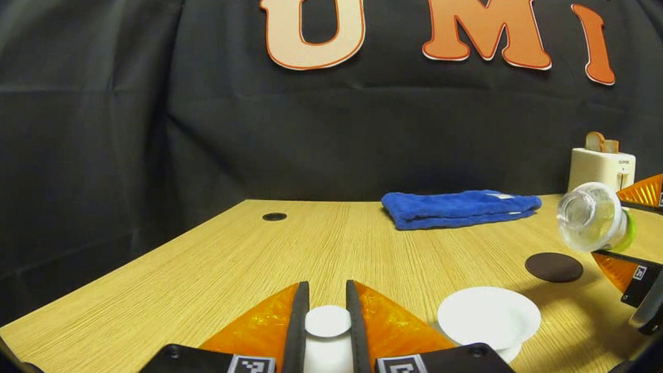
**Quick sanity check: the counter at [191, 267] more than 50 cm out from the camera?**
No.

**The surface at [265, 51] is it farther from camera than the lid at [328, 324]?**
Yes.

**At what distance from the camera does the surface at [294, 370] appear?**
Looks like 7.0 cm.

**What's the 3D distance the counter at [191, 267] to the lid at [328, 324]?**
Close to 34.8 cm.

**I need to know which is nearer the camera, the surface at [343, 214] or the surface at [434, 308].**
Pretty sure it's the surface at [434, 308].

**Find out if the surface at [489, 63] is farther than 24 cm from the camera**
Yes.

